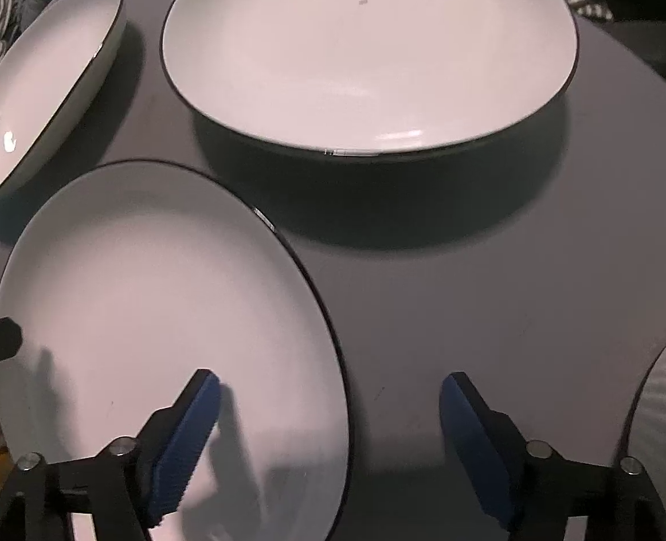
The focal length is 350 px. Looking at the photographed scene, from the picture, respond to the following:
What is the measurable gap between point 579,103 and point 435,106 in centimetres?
8.3

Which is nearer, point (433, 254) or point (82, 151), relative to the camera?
point (433, 254)

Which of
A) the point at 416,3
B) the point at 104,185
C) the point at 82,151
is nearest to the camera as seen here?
the point at 104,185

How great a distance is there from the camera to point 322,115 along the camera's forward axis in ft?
0.413

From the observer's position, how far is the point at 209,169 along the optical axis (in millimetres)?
146

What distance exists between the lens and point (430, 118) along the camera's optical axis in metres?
0.124

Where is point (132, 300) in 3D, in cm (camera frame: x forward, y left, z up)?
(12.9, 8.3, -1.1)

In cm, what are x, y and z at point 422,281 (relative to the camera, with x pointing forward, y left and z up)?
(12.8, -3.3, -0.4)

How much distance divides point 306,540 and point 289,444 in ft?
0.125

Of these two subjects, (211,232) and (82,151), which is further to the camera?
(82,151)

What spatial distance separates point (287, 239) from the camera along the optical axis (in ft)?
0.449

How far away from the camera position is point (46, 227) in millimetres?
112

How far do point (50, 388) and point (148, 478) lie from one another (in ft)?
0.367

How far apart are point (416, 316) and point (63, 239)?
148 mm

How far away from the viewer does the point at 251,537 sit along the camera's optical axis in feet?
0.363

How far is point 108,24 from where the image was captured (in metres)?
0.163

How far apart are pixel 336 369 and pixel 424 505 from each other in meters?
0.072

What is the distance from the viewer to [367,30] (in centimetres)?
13.9

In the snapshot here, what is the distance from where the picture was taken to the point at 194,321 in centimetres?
12.8

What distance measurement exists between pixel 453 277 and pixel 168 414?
0.106 meters

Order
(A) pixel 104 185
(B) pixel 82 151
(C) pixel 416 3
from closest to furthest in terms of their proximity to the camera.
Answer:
(A) pixel 104 185 < (C) pixel 416 3 < (B) pixel 82 151

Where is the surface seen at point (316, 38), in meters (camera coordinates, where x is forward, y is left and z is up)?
(0.141, 0.007, 0.110)

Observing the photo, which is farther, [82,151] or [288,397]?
[82,151]
